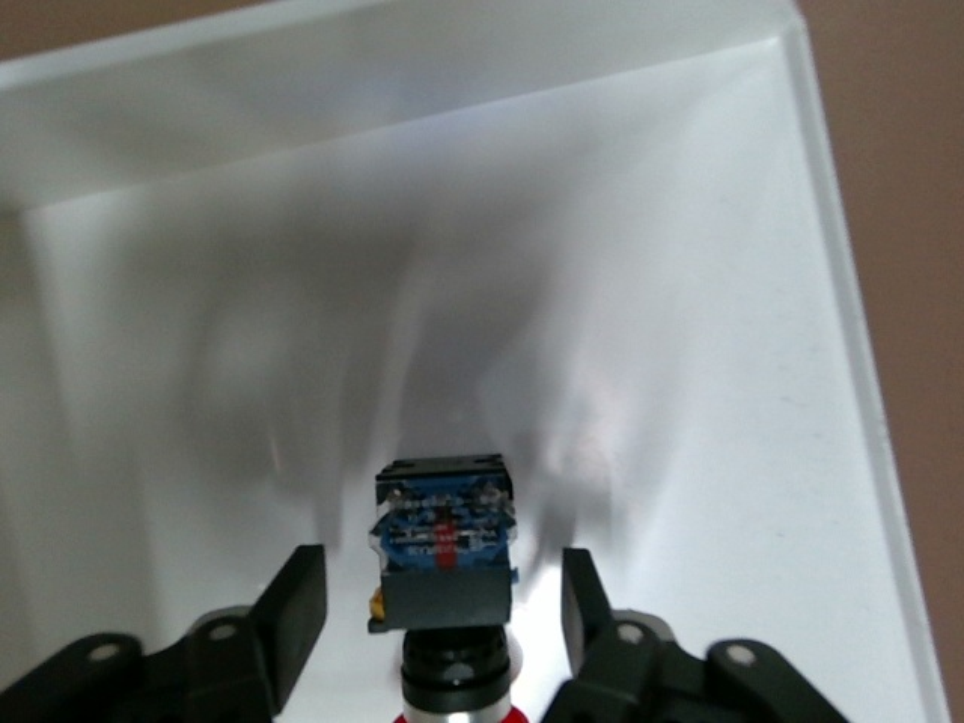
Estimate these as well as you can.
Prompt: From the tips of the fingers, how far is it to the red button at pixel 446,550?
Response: Something like 3 cm.

